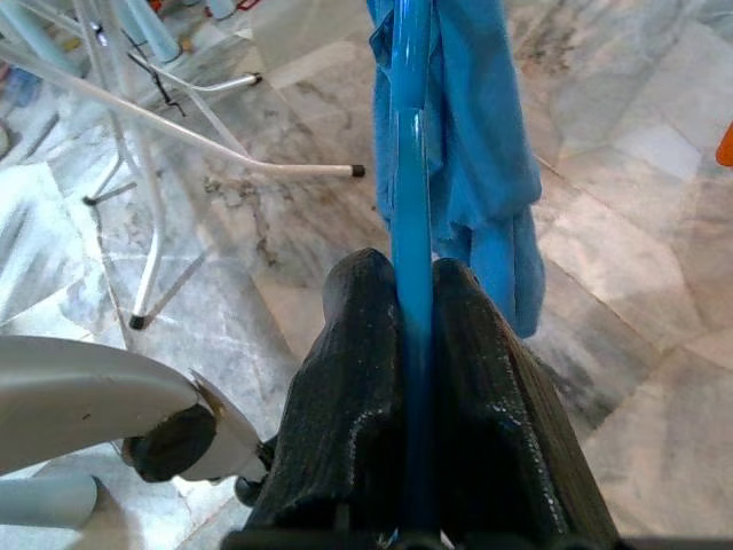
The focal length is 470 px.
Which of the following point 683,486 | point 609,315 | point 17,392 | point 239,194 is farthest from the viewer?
point 239,194

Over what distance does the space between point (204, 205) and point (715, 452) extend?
1.075 metres

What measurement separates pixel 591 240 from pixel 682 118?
1.053 feet

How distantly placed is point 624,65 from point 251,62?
3.294ft

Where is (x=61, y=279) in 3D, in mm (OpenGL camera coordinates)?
(-768, -18, -1152)

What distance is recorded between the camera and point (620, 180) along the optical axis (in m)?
0.851

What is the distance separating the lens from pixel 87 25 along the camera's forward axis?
84.7 cm

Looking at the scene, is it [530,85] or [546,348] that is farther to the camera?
[530,85]

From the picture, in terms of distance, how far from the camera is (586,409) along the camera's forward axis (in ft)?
2.235

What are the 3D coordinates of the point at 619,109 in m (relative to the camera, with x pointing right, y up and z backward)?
(0.508, 0.327, -0.924)

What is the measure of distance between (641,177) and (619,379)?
391 millimetres

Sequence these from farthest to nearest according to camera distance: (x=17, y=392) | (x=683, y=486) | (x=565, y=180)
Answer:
(x=565, y=180) → (x=683, y=486) → (x=17, y=392)

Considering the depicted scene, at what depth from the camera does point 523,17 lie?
1.141m

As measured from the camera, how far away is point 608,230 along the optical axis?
811 millimetres

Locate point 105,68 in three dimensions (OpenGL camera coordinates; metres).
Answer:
(-0.562, 0.438, -0.986)

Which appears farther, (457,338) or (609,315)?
(609,315)

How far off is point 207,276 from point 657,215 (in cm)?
88.5

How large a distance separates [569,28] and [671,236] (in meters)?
0.596

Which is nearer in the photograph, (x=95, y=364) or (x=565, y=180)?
(x=95, y=364)

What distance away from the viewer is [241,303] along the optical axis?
37.12 inches

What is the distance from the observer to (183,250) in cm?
106.6

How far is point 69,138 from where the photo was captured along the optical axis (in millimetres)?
1495

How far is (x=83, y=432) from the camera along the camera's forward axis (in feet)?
1.134
